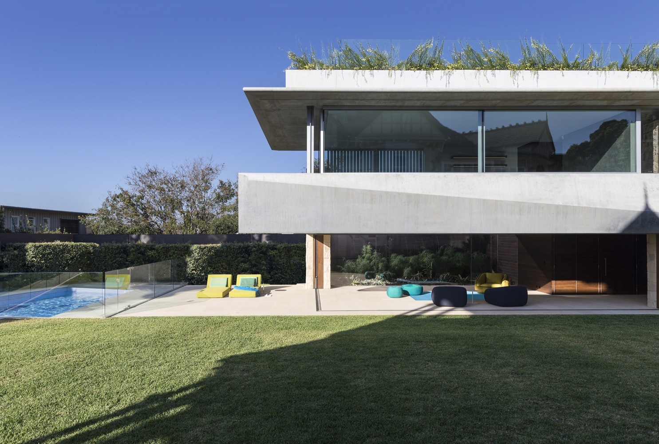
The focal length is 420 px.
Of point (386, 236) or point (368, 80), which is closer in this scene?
point (368, 80)

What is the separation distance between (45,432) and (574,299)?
1514 cm

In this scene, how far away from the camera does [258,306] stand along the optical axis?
1354 centimetres

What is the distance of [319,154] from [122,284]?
751 cm

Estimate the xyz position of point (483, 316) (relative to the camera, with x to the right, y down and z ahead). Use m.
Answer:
(4.29, 2.62, 11.66)

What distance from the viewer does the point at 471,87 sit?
1163 centimetres

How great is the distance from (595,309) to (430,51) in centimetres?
900

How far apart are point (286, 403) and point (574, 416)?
3567mm

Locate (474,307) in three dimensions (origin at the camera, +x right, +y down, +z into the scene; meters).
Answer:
(4.50, 2.66, 13.00)

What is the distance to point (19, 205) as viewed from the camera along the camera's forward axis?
27281 mm

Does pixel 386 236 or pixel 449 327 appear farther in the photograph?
pixel 386 236

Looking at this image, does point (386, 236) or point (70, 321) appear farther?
point (386, 236)

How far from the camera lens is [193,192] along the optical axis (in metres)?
27.8

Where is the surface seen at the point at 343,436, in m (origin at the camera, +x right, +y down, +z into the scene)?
(0.15, 2.34, 4.58)

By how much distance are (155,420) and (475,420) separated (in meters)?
3.81

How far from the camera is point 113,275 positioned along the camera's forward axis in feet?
42.9

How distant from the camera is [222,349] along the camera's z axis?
821 centimetres

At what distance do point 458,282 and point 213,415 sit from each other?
48.3 ft

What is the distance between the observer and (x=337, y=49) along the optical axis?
11617 mm

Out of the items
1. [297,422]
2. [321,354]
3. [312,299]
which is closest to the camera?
[297,422]

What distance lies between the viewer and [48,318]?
38.9 feet

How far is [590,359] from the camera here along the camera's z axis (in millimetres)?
7469

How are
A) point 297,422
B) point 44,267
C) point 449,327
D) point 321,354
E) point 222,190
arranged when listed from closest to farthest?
point 297,422
point 321,354
point 449,327
point 44,267
point 222,190
